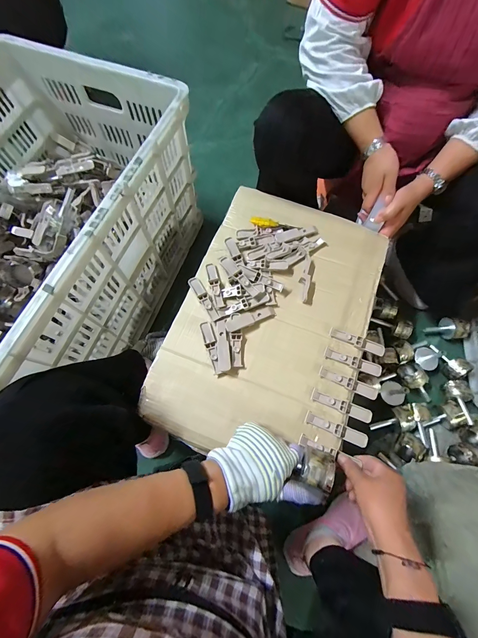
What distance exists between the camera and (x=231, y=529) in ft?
1.461

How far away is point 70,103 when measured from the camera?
27.71 inches

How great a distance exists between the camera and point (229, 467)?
1.155 feet

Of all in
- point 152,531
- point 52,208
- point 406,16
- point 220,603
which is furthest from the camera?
point 52,208

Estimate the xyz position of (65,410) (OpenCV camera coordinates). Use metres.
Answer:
(-0.247, 0.130, 0.383)

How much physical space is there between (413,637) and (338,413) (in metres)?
0.237

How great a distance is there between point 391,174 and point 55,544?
2.385 ft

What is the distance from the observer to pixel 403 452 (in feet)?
2.140

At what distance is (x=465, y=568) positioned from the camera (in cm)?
49.8

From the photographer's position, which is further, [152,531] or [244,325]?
[244,325]

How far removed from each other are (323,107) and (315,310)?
0.392m

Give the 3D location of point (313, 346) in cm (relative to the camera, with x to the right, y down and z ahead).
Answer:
(13.5, 5.0, 48.9)

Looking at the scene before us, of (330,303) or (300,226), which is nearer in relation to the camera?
(330,303)

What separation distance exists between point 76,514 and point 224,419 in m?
0.238

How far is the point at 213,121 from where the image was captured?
3.572 ft

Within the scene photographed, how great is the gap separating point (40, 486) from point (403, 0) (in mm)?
915

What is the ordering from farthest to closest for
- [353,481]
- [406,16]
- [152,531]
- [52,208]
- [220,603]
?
[52,208] > [406,16] > [353,481] > [220,603] > [152,531]

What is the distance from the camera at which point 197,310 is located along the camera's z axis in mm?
506

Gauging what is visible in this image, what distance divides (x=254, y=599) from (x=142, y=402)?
0.998 ft

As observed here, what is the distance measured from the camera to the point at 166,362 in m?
0.471

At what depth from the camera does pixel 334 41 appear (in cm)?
47.3

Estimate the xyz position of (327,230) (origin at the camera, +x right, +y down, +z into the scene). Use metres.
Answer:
(0.185, -0.185, 0.566)

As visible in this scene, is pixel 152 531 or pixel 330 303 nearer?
pixel 152 531
